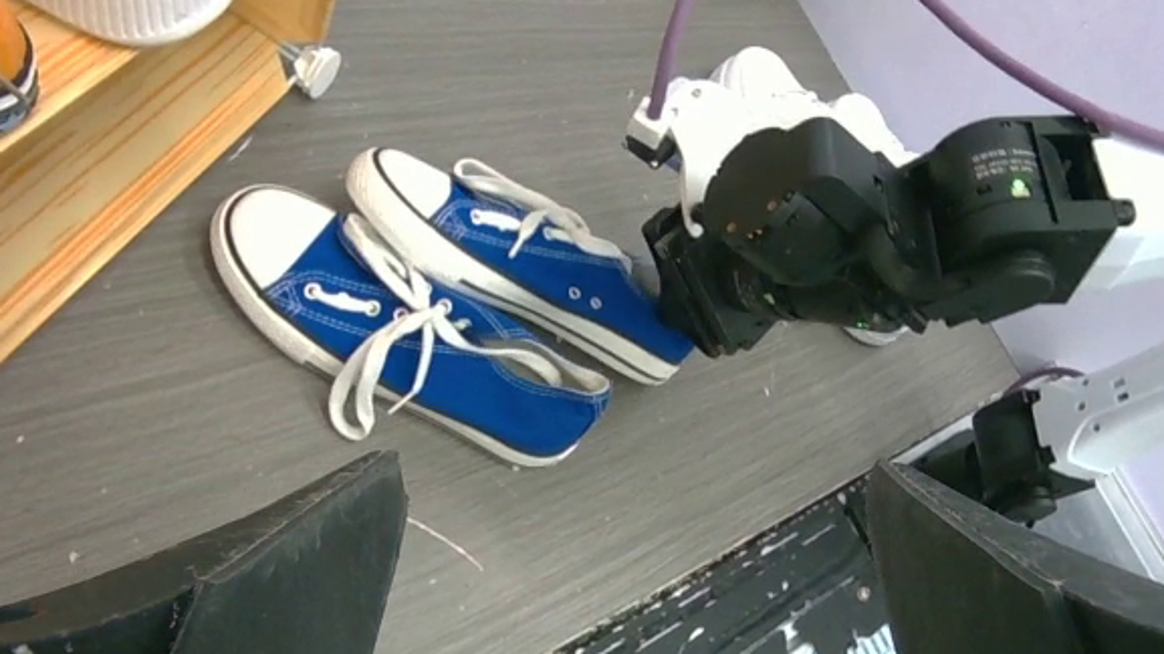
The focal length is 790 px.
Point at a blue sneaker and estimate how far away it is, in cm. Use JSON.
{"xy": [307, 271], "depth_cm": 45.5}
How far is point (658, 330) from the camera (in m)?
0.535
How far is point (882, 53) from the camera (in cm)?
92.5
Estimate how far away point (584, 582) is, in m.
0.507
